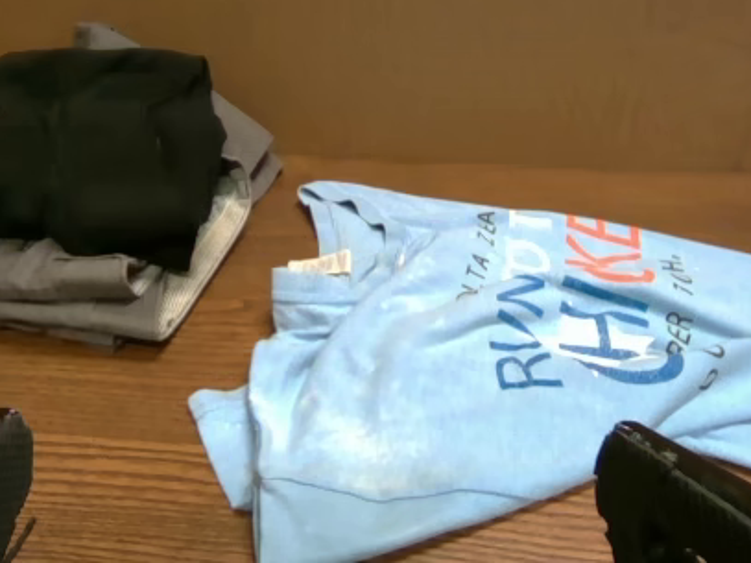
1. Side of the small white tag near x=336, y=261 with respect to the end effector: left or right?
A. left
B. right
B.
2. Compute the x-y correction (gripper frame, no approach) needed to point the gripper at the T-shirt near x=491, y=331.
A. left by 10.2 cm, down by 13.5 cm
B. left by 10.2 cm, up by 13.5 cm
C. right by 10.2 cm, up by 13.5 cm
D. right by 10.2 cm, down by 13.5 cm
D.
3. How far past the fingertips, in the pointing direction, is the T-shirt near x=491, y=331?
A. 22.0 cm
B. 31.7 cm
A.
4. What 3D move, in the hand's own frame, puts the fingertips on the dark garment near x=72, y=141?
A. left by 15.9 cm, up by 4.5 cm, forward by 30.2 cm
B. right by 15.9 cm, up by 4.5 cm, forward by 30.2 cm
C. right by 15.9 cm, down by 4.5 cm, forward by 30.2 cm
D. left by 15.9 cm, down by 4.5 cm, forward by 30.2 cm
D.
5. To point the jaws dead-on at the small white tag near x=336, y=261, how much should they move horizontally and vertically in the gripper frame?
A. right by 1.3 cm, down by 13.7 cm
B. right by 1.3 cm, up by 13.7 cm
A.
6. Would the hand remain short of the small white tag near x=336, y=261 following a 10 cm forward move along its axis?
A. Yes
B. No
A.
